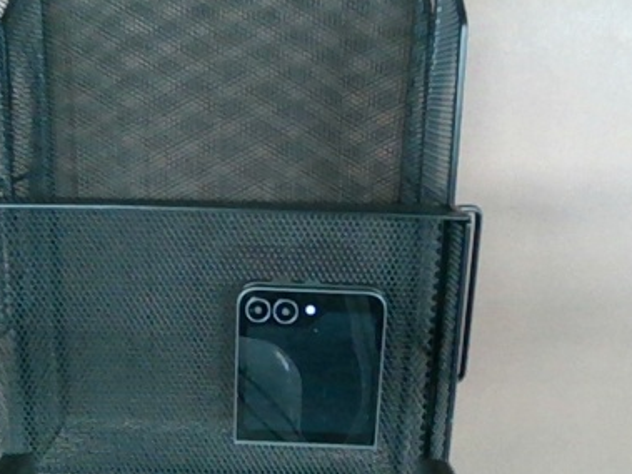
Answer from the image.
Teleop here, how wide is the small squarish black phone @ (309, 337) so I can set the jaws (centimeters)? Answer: ~7.1 cm.
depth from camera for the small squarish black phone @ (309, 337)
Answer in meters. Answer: ~0.311 m.
